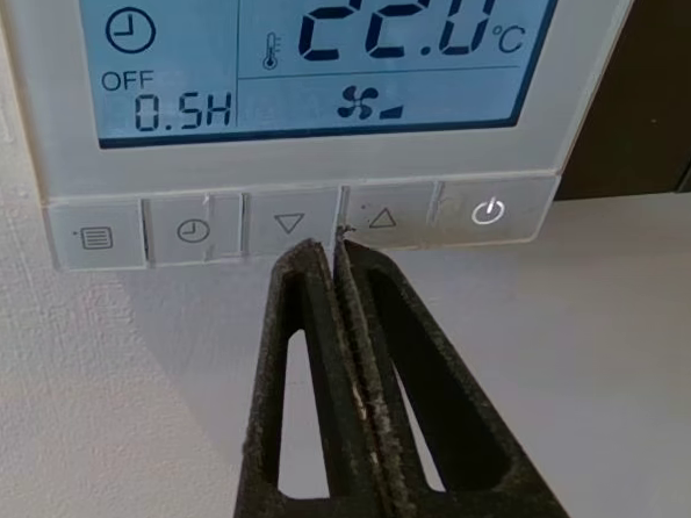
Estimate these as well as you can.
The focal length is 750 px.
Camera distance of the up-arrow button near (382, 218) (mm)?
118 millimeters
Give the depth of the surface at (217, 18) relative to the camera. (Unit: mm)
90 millimeters
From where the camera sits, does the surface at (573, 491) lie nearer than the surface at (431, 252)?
no
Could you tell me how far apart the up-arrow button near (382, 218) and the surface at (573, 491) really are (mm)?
162 millimeters
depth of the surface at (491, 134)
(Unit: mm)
112 millimeters
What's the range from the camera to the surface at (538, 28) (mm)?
102 millimeters
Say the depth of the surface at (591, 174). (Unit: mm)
136 millimeters
